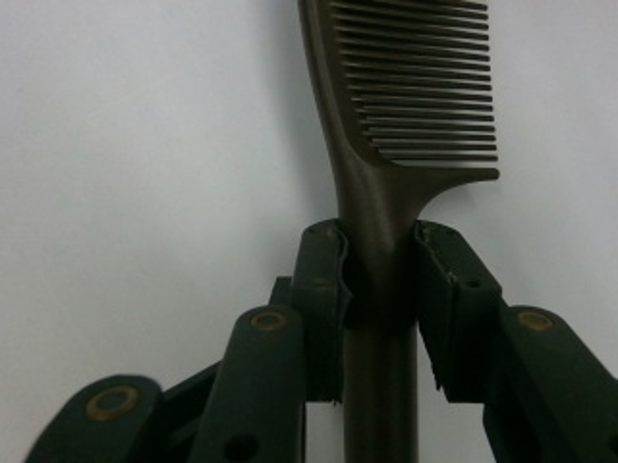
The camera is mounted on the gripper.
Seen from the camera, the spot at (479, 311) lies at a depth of 6.9 cm.
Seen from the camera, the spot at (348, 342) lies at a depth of 8.9 cm.
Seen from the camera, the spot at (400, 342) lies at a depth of 8.7 cm.
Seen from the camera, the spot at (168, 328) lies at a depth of 11.6 cm.
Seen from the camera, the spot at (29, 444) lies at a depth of 11.6 cm.
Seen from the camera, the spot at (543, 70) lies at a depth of 11.8 cm.
